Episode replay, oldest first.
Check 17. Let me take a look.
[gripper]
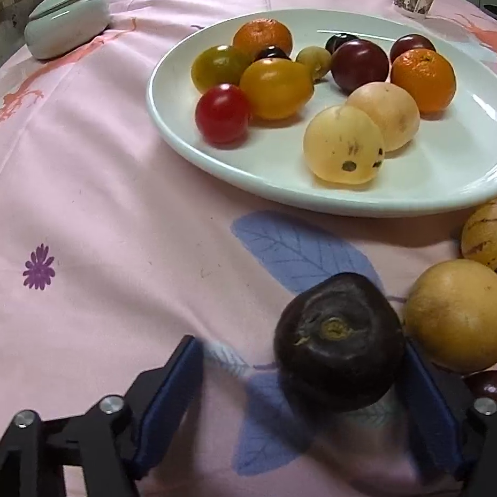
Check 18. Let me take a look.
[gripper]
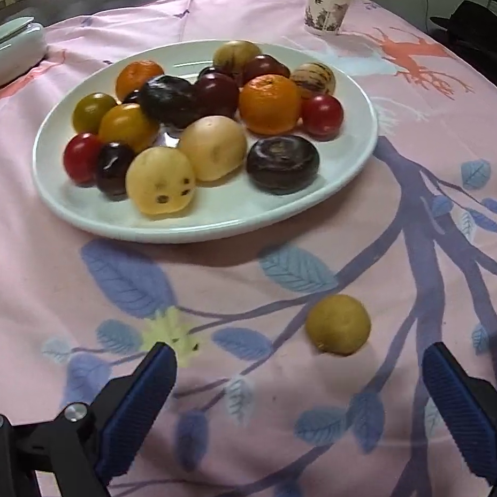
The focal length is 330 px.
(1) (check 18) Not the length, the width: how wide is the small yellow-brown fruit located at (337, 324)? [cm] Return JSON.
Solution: {"result_cm": 2.9}
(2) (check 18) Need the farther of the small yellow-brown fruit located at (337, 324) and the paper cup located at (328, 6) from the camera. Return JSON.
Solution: {"result": "paper cup"}
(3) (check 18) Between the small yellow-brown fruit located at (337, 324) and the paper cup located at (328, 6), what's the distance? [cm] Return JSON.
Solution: {"result_cm": 44.0}
